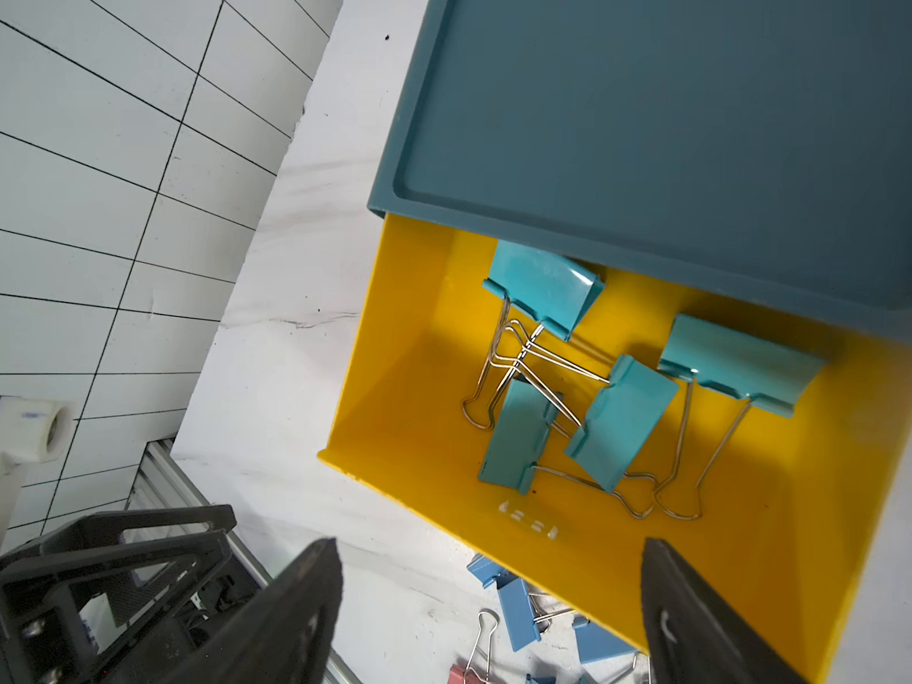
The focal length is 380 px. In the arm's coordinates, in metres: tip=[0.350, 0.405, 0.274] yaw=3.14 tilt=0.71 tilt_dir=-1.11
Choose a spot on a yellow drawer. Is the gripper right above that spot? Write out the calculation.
Yellow drawer: pixel (406, 332)
Spot straight below the gripper: (568, 484)
Error right in the picture ≈ -0.077 m
Error up in the picture ≈ 0.071 m
Picture right, in the arm's axes = (cos(yaw), sin(yaw)) = (cos(3.14), sin(3.14)) = (-1.000, 0.002)
Picture up, in the arm's axes = (-sin(yaw), cos(yaw)) = (-0.002, -1.000)
Move = error right × picture right + error up × picture up = -0.077 × (-1.000, 0.002) + 0.071 × (-0.002, -1.000) = (0.077, -0.071) m
Goal = tip + move = (0.350, 0.405) + (0.077, -0.071) = (0.427, 0.334) m
Distance to move = √(0.077² + (-0.071)²) = 0.105 m
Lined up (within 0.02 m)? 0.105 ≥ 0.02, so no
